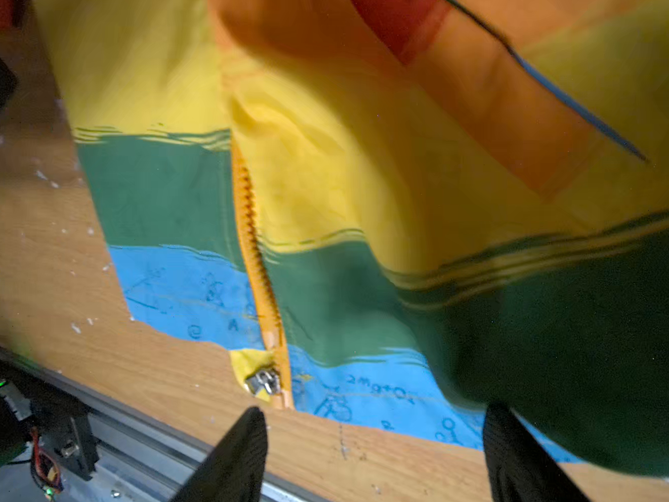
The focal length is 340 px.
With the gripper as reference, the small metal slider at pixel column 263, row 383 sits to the left.
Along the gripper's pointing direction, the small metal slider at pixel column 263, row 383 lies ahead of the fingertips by 60 mm.
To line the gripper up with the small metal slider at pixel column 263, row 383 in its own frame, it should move 53 mm to the left and 55 mm down.
